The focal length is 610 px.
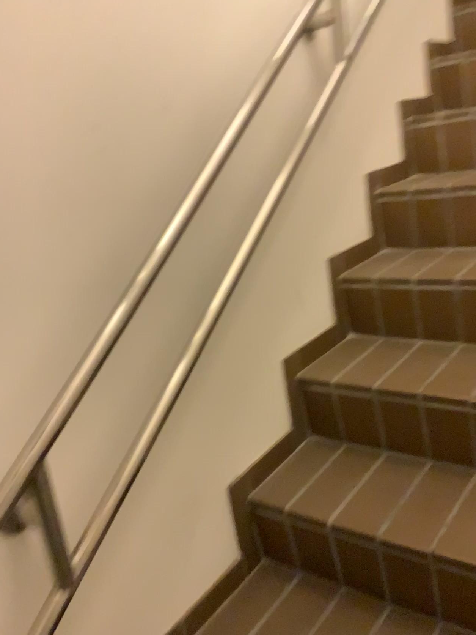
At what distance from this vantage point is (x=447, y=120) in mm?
1926

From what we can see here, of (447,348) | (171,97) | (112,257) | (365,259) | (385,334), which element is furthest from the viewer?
(365,259)

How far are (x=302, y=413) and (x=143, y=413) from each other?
21.8 inches

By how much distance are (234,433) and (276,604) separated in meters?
0.37

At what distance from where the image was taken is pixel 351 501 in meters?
1.28

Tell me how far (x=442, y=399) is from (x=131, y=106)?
2.80 ft

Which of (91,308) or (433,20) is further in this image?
(433,20)

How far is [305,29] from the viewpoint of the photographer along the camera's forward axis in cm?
148

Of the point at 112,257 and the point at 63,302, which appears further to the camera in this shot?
the point at 112,257

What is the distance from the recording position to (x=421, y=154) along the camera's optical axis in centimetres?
196

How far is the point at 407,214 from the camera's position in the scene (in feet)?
5.96

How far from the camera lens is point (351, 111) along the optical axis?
170 centimetres

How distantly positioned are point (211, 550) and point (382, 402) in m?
0.50

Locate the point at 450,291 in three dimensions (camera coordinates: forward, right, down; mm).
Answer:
(1509, 526, -65)

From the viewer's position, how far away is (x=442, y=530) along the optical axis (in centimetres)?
115

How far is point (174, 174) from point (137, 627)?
0.85m

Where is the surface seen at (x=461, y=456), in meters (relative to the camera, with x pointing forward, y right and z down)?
(1.34, 0.49, 0.31)

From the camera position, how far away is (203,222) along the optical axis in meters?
1.23

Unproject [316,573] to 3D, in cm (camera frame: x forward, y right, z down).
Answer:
(136, 18, 57)

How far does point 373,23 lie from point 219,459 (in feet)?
4.30

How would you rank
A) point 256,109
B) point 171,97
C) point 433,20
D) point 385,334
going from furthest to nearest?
point 433,20, point 385,334, point 256,109, point 171,97

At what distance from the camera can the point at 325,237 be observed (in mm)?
1620

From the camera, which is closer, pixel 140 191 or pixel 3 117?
pixel 3 117
